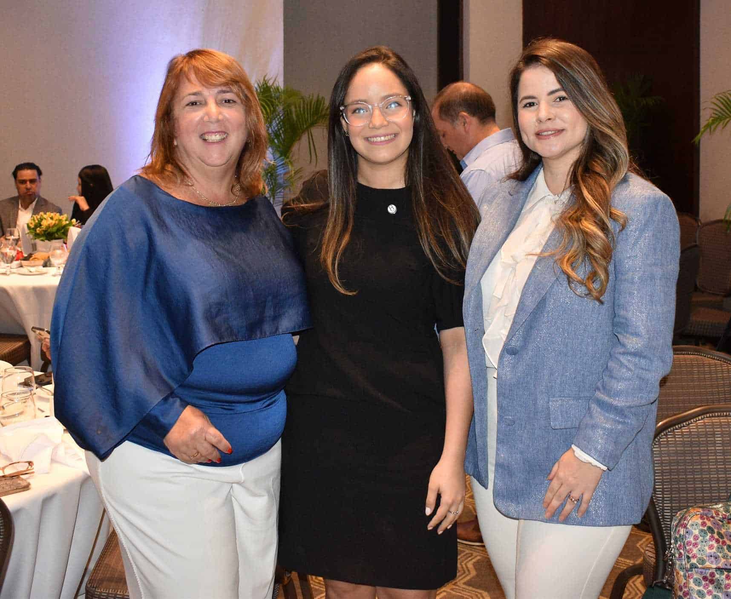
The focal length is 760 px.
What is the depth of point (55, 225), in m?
5.332
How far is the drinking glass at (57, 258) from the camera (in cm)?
520.3
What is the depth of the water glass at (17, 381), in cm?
231.6
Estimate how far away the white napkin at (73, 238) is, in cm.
541.4
